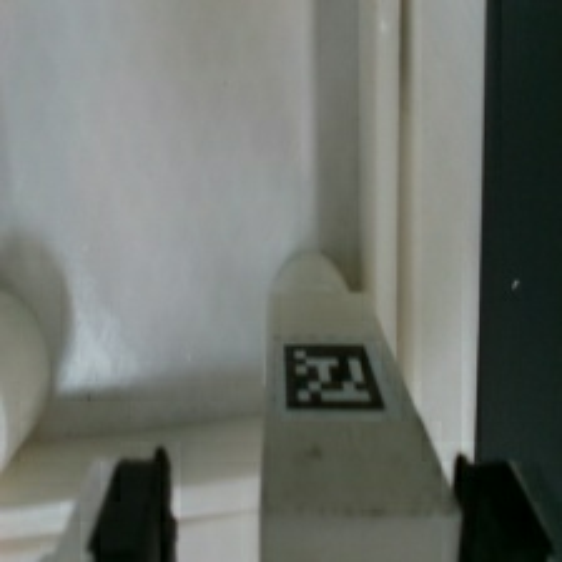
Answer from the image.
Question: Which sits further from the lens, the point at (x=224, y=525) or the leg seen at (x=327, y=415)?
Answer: The point at (x=224, y=525) is deeper.

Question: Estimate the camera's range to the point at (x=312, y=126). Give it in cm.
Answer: Depth: 13.7 cm.

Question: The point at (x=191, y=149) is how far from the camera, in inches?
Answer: Depth: 5.4 in.

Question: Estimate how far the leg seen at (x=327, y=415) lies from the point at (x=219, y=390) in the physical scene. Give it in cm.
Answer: Best guess: 8.0 cm.

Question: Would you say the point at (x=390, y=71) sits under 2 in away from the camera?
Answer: no

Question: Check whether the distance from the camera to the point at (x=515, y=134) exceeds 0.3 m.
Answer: no

